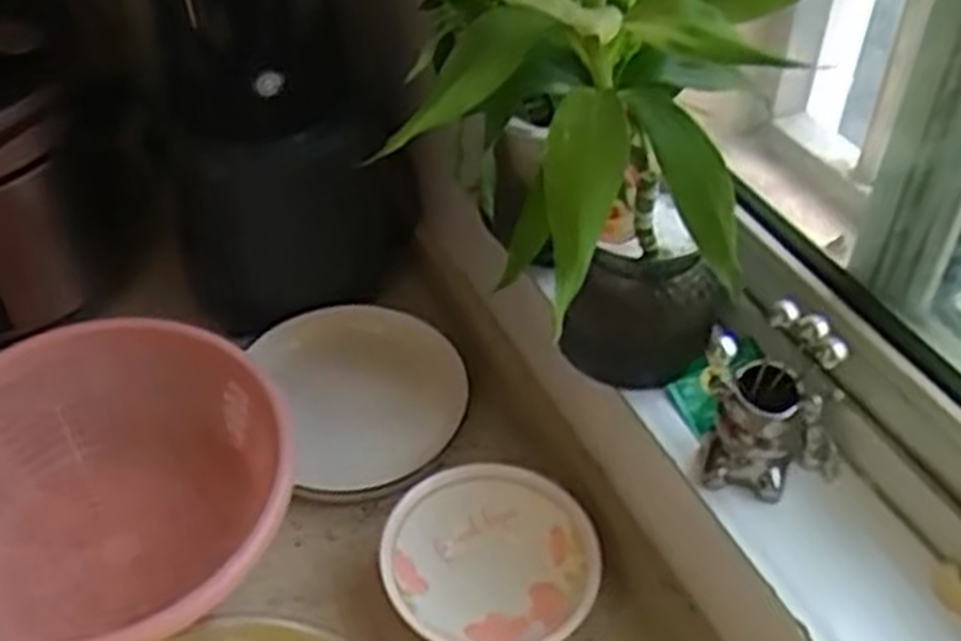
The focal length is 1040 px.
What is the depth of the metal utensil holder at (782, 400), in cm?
62.4
